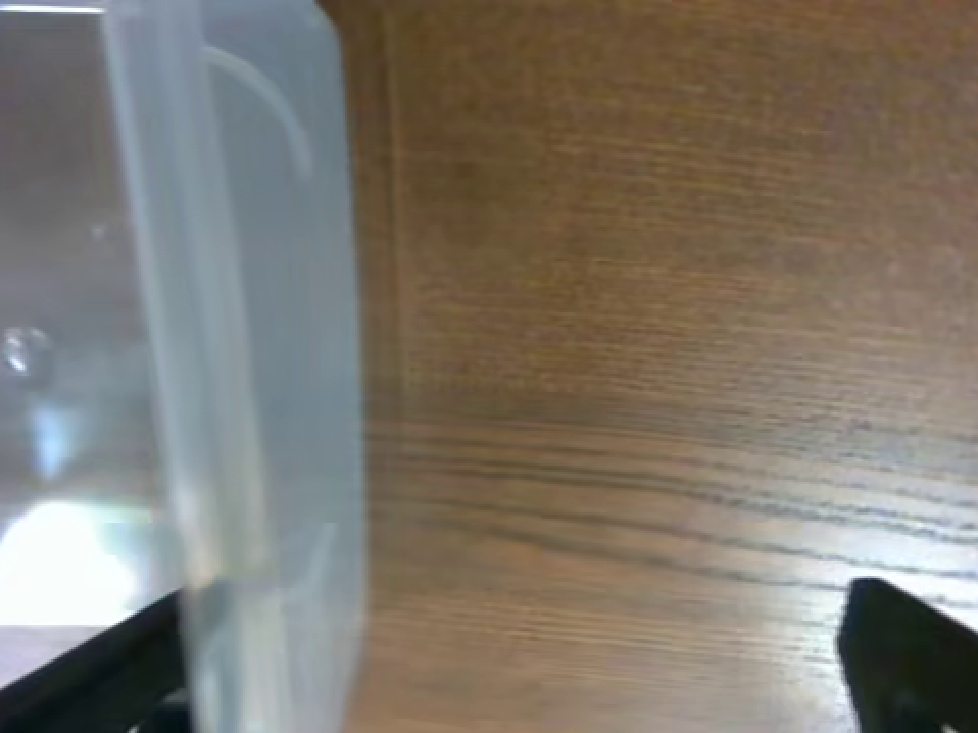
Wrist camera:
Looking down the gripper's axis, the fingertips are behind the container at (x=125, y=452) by 8.1 cm.
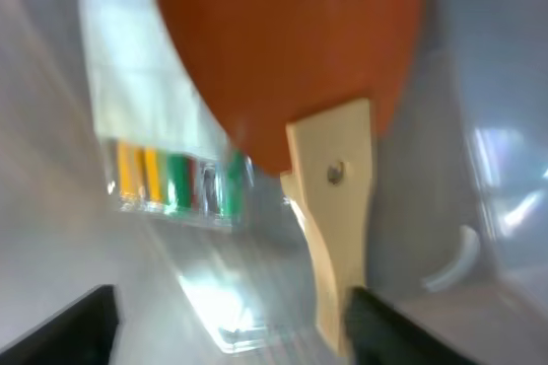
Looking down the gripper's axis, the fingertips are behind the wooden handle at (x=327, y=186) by 4.8 cm.
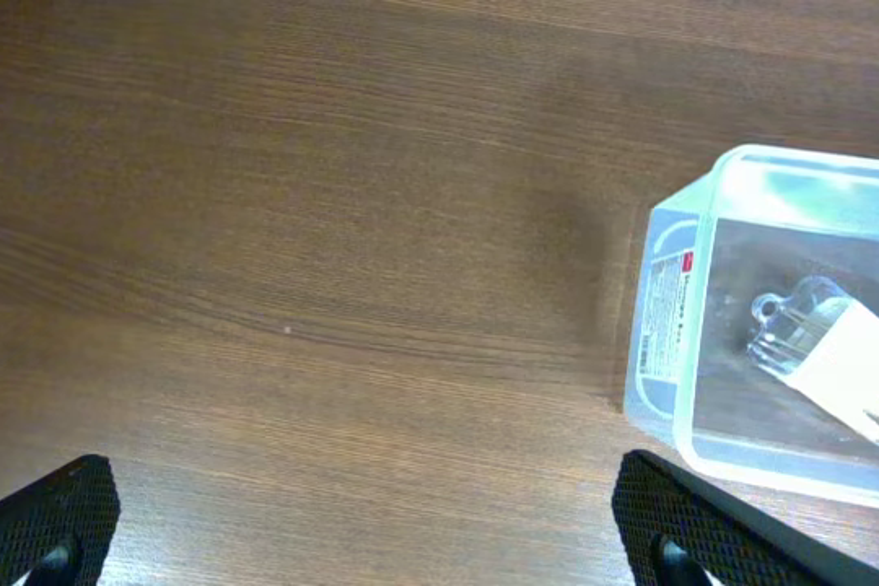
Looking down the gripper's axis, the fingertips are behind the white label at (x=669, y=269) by 23.5 cm.
